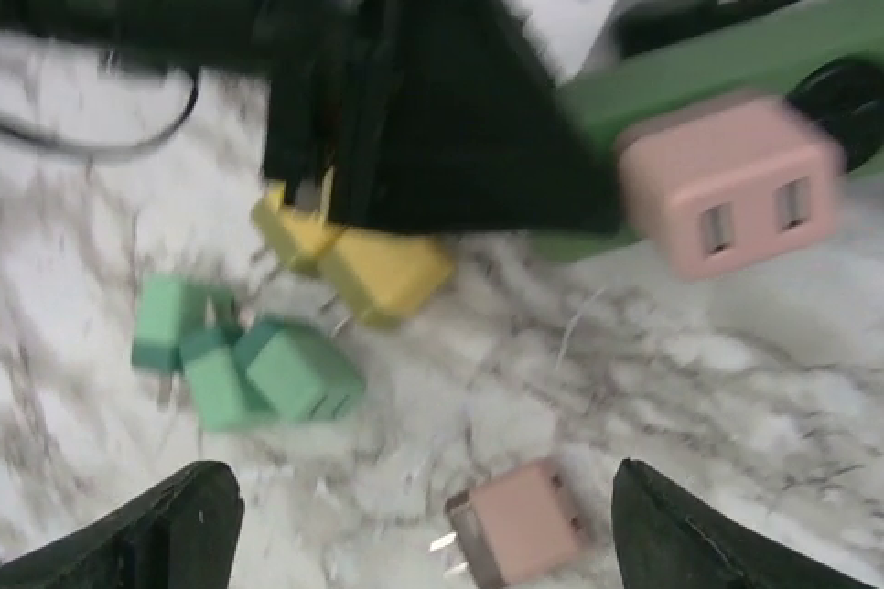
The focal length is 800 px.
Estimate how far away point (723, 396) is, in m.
0.302
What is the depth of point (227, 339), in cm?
35.2
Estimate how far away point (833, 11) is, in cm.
21.8
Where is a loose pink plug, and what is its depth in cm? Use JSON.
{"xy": [515, 524], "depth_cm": 30.5}
